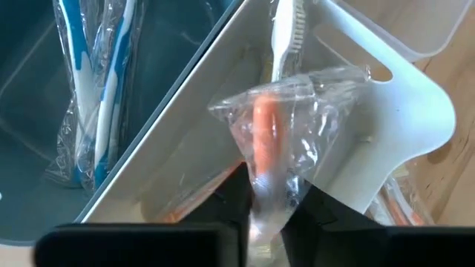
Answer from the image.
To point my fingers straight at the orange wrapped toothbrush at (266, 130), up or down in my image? up
